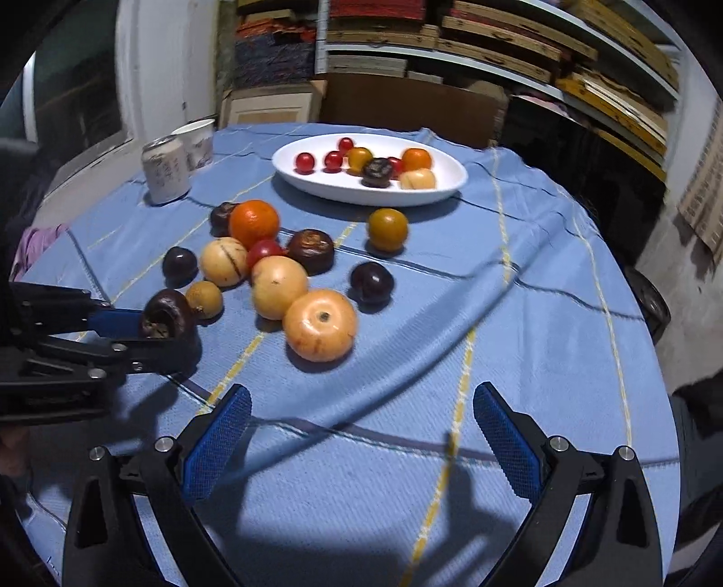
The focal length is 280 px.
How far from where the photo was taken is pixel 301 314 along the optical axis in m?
0.153

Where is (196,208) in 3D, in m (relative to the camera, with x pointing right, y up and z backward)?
(-0.206, 0.122, -0.282)

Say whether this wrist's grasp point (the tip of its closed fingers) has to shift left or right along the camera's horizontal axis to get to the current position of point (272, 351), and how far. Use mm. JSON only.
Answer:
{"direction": "left", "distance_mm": 58}

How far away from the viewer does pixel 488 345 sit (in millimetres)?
181

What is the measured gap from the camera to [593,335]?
0.189m

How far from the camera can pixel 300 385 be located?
0.154 m

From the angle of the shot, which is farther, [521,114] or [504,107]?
[504,107]

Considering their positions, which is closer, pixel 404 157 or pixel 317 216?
pixel 317 216

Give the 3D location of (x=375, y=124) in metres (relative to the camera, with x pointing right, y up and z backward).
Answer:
(0.057, 0.887, -1.133)

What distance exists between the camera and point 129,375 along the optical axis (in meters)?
0.138

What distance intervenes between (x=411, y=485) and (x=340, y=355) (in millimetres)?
82

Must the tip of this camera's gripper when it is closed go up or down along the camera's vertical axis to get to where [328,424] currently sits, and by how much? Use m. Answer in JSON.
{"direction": "down", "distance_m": 0.022}

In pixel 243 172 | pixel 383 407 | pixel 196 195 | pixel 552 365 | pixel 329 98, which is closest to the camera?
pixel 383 407

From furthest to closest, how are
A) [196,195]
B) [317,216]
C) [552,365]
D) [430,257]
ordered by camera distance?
[196,195]
[317,216]
[430,257]
[552,365]

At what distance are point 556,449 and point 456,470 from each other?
7.9 cm

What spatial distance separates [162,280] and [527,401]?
0.302 m

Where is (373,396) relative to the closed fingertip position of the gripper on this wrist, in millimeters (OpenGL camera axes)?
(4, -12, -18)

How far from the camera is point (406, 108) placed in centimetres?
104.3

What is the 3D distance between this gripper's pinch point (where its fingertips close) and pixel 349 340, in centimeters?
3.2

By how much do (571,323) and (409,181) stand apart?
21.7 centimetres

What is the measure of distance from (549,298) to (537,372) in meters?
0.089

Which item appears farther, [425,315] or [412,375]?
[425,315]

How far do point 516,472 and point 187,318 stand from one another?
17.8 cm

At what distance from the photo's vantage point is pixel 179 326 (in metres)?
0.138

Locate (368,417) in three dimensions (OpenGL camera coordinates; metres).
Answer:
(0.003, -0.060, -0.144)

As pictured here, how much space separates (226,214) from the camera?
233 millimetres

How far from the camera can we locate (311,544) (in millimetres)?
94
